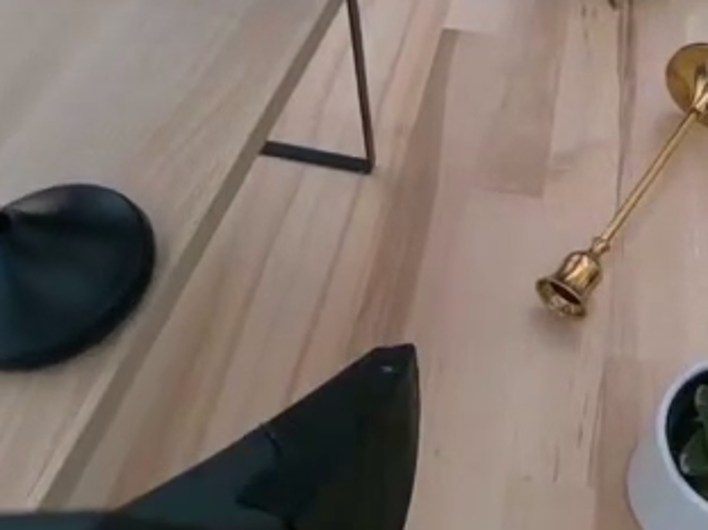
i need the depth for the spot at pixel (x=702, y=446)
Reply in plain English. Judging by eye, the spot at pixel (x=702, y=446) is 0.281 metres from the camera.
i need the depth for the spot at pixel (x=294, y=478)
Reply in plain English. Judging by eye, the spot at pixel (x=294, y=478) is 0.067 metres from the camera.
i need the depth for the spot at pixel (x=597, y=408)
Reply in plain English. Judging by eye, the spot at pixel (x=597, y=408) is 0.370 metres from the camera.
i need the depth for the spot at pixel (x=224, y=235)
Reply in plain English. Judging by eye, the spot at pixel (x=224, y=235) is 0.458 metres from the camera.
